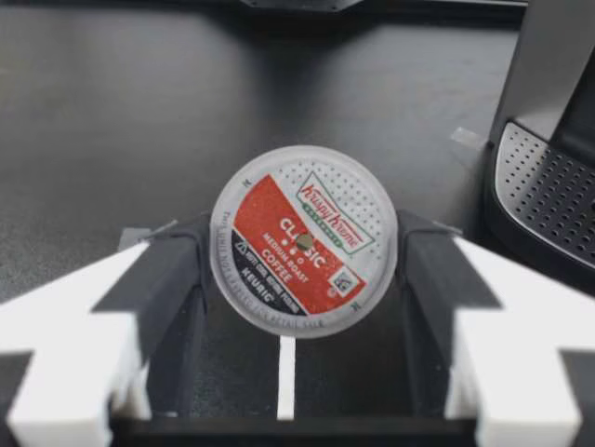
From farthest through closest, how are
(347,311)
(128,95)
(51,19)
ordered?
(51,19), (128,95), (347,311)

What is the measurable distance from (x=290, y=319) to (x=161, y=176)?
1.129ft

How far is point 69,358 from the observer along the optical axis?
6.3 centimetres

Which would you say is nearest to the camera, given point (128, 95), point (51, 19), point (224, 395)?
point (224, 395)

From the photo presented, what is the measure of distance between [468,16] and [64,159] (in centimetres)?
44.5

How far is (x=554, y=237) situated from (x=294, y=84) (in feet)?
0.873

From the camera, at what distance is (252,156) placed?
46.6 cm

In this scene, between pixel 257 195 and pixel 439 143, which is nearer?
pixel 257 195

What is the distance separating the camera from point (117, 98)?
0.507m

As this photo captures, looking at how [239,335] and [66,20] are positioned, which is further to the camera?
[66,20]

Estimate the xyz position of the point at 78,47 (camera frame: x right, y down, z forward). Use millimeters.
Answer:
(-203, -173, 555)

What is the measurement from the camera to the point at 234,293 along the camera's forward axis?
4.85 inches

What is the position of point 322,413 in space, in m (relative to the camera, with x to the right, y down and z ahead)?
(0.015, 0.100, 0.328)

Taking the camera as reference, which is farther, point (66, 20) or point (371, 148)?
point (66, 20)

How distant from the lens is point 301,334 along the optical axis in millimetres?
121

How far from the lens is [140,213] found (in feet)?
1.376

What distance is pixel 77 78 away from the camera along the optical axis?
52.3cm

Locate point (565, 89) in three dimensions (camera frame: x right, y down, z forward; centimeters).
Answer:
(19.4, -10.2, 42.3)

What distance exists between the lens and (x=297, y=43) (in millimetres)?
583

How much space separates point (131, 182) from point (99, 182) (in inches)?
0.90

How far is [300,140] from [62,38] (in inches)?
10.40

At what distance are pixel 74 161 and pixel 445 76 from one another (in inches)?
13.47

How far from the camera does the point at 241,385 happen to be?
1.105 ft
